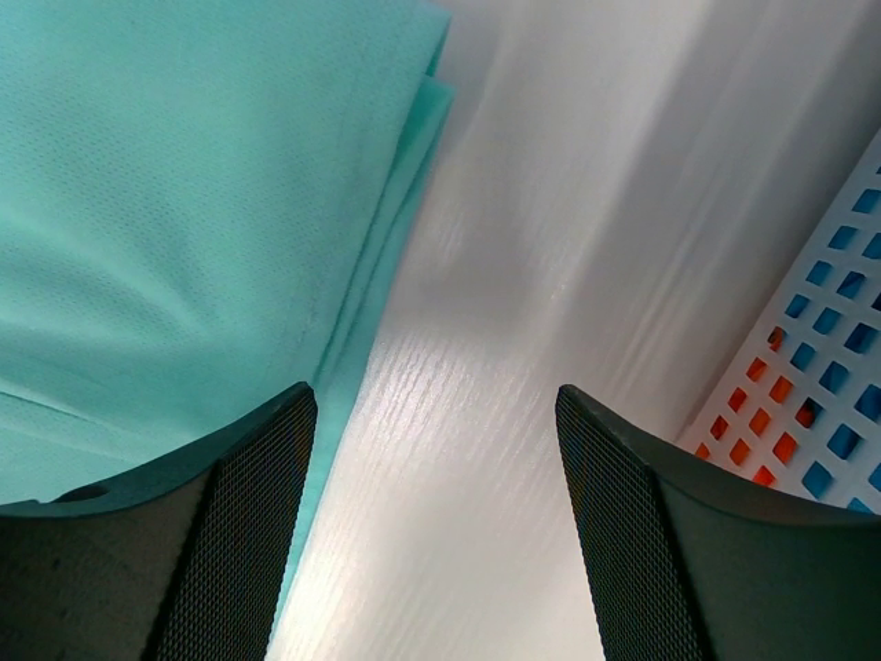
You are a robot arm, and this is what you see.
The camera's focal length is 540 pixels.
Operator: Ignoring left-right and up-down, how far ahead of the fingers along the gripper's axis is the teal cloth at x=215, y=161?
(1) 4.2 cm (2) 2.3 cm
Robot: 1
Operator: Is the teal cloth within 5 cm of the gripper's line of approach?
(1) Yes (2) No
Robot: 2
